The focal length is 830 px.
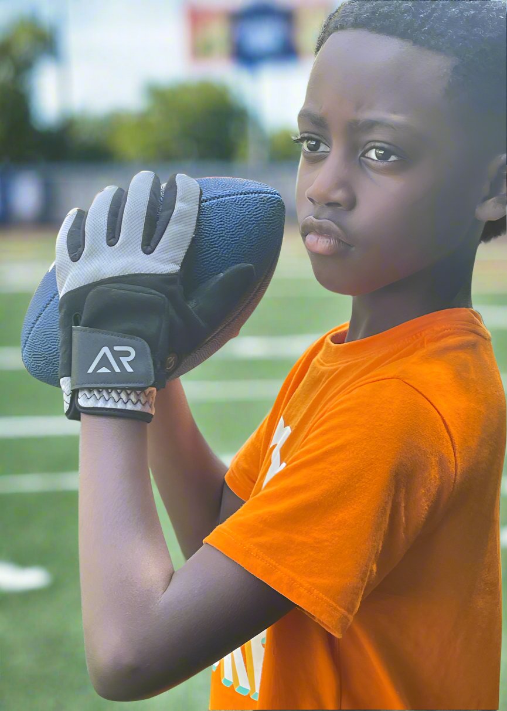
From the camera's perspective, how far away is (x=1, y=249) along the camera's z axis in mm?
14695

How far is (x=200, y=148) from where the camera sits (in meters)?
33.1

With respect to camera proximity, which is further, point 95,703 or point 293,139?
point 95,703

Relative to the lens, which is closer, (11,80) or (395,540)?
(395,540)

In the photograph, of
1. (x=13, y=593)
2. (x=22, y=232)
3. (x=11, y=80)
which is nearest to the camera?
(x=13, y=593)

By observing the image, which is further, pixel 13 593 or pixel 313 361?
pixel 13 593

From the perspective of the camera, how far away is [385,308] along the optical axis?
976 millimetres

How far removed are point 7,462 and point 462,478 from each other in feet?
11.7

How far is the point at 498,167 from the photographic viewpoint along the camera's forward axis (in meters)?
0.89

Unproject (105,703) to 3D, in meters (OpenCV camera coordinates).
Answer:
(-0.40, 0.93, 2.21)

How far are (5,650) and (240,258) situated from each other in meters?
1.85

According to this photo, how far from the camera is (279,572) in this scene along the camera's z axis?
80 cm

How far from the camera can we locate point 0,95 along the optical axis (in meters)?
26.3

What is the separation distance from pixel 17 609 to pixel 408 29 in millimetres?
2319

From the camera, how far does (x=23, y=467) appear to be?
13.3ft

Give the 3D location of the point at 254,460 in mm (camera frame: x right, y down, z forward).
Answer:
(2, 147, 1169)

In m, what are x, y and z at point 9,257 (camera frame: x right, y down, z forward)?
(-3.93, -1.58, 13.33)

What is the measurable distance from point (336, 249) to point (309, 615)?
0.38 meters

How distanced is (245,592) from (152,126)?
3578 centimetres

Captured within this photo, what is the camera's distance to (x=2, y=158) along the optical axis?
26406 millimetres

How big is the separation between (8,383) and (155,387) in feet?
16.6

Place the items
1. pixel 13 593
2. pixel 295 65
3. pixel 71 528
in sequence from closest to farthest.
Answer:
pixel 13 593, pixel 71 528, pixel 295 65

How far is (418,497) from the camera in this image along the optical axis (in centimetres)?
80
